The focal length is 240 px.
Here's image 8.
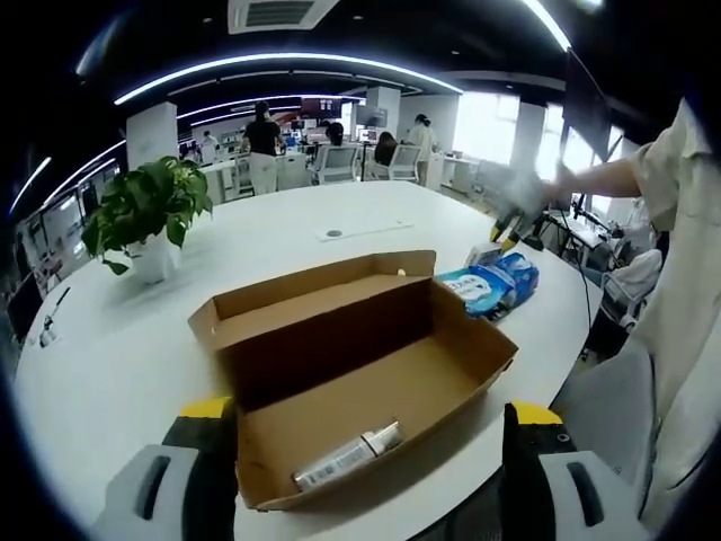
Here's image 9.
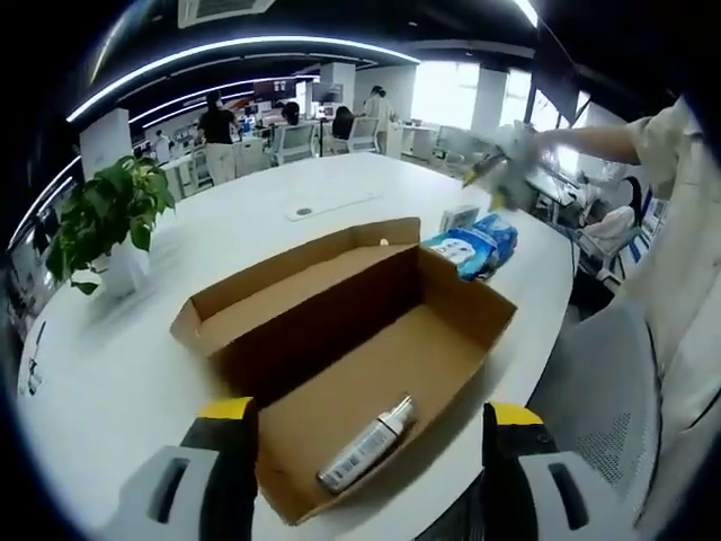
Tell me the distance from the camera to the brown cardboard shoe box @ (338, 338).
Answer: 0.28 metres
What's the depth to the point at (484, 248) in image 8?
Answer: 0.48 metres
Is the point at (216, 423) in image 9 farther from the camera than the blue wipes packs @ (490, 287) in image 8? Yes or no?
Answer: No
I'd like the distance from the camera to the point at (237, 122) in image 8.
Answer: 4.25 metres
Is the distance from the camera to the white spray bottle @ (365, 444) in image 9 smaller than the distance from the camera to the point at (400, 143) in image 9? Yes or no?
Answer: Yes
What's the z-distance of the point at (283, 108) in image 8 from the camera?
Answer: 4.43 metres
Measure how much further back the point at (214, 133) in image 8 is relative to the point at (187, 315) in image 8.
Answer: 3.75 metres
